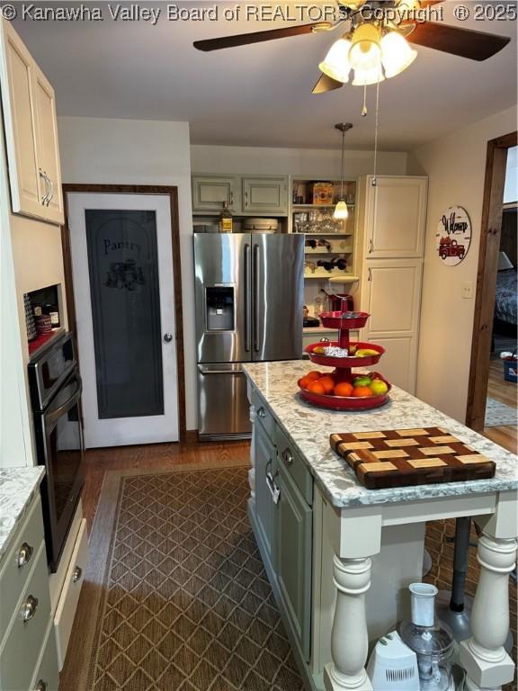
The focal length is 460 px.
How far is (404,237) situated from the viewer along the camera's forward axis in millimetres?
4238

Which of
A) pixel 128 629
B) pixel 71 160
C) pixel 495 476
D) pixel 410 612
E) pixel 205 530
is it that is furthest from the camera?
pixel 71 160

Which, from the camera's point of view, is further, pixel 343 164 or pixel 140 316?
pixel 343 164

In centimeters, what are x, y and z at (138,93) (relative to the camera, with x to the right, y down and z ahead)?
(-74, -155, 284)

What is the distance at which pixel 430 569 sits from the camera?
227 cm

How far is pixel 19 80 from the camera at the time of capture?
4.90 ft

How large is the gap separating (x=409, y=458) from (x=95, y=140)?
3229 mm

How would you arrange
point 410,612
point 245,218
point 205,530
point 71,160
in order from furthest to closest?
point 245,218 > point 71,160 > point 205,530 > point 410,612

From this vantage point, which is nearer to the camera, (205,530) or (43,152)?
(43,152)

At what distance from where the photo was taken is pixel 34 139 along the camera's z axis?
1645 millimetres

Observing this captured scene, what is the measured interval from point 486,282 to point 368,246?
1.08 metres

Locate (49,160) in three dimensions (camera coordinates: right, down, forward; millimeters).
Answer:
(-845, -747, 1870)

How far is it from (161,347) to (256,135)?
192cm

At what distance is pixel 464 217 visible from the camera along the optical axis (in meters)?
3.71

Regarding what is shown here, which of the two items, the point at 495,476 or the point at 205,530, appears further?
the point at 205,530

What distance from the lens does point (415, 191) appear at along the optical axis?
4.19 m

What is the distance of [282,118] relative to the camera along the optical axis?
10.9 feet

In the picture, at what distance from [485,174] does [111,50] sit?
2.71 metres

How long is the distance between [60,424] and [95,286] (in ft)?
6.46

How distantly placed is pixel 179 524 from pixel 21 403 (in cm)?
154

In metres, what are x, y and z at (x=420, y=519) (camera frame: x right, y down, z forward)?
(0.44, 0.47, 1.26)

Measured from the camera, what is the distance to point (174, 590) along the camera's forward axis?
219 centimetres

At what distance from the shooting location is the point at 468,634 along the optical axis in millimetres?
1815
